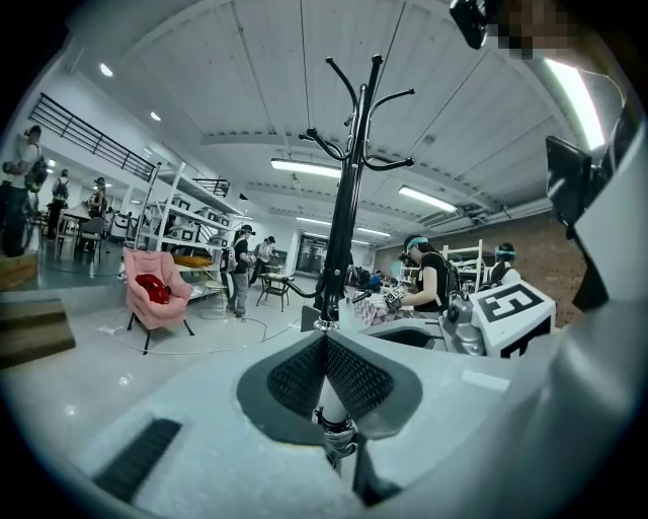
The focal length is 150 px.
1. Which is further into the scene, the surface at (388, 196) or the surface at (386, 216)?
The surface at (386, 216)
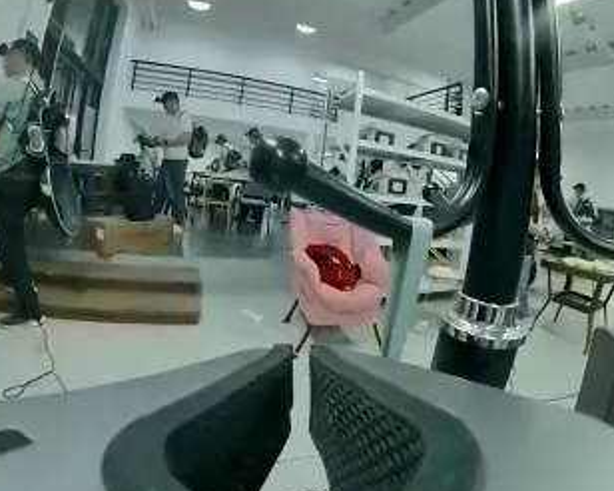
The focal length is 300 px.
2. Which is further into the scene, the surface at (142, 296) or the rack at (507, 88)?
The surface at (142, 296)
